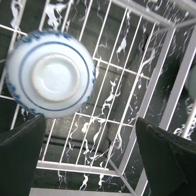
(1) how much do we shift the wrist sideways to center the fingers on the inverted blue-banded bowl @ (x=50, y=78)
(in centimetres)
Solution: 4.1 cm left
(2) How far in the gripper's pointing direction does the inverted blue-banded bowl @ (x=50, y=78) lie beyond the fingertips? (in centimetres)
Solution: approx. 4.0 cm
